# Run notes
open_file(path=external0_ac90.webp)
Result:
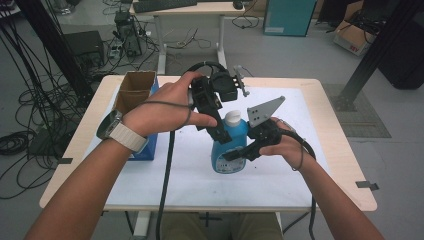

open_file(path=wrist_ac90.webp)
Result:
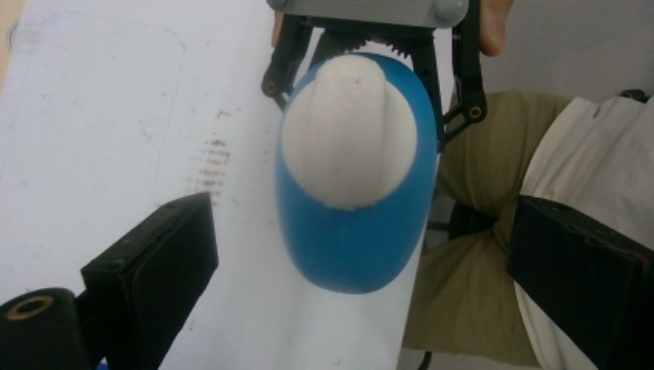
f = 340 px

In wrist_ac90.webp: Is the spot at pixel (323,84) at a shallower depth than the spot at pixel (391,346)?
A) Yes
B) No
A) Yes
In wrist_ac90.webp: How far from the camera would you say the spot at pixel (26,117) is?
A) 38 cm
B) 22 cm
A) 38 cm
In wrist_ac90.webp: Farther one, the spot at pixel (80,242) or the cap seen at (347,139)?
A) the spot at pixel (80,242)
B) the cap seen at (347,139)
A) the spot at pixel (80,242)
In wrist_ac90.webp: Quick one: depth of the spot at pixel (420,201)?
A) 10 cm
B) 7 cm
A) 10 cm
